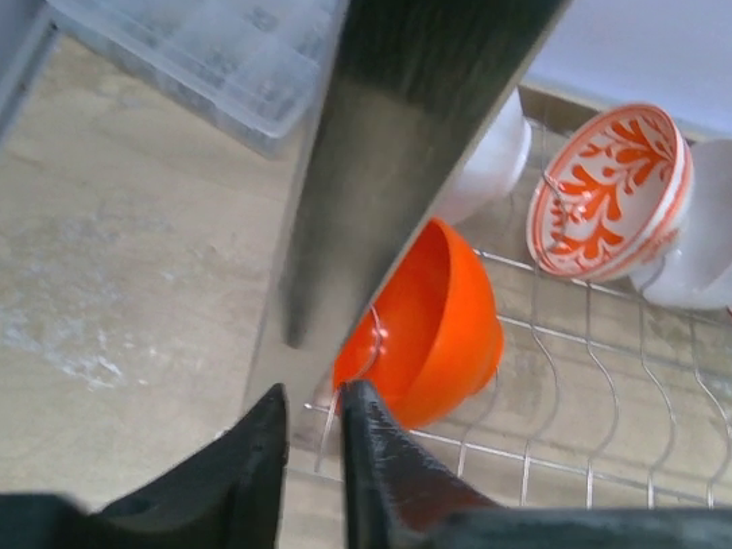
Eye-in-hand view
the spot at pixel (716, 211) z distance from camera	36.7cm
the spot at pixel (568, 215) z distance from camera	40.1cm
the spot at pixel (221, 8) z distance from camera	42.5cm
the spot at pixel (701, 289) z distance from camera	35.1cm
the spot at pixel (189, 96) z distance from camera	40.7cm
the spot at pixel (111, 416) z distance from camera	32.6cm
